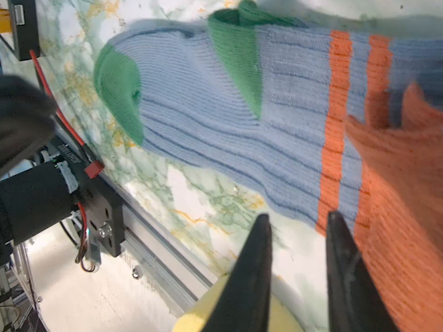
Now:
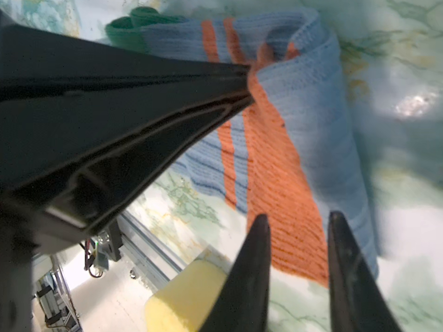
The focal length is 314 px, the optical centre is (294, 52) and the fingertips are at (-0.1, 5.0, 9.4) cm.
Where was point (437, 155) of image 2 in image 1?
out of view
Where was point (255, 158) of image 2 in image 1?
[380, 202]
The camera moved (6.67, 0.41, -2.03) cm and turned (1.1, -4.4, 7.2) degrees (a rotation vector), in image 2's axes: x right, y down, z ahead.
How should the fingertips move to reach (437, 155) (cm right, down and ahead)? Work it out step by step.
Match in image 1: out of view, so can't triangulate
Depth by eye ≈ 10.0 cm
Right of the camera ≈ 4.5 cm
Down from the camera ≈ 3.1 cm
Offset = (right, down, depth) - fingertips = (4.5, 3.1, 10.0) - (-0.1, 5.0, 9.4) = (4.6, -1.9, 0.6) cm
Between the fingers? maybe
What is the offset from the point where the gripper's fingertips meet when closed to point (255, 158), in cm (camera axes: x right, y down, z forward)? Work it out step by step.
Match in image 1: (380, 202)
Lens distortion: small
Without the rotation = (380, 202) rotated by (-1.1, 4.4, -7.2) degrees = (427, 200)
Disparity in x = 427 - 255 = 172 px
Pixels from centre = 427 - 294 = 133 px
Depth = (focal length × move right - pixels from centre × move ahead) / disparity = (314 × 6.67 - 133 × (-2.03)) / 172 = (2094.38 - (-269.99)) / 172 = 2364.37 / 172 = 13.7 cm
Right of the camera ≈ -1.7 cm
Down from the camera ≈ 4.4 cm
Offset = (right, down, depth) - fingertips = (-1.7, 4.4, 13.7) - (-0.1, 5.0, 9.4) = (-1.6, -0.6, 4.3) cm
Between the fingers? no
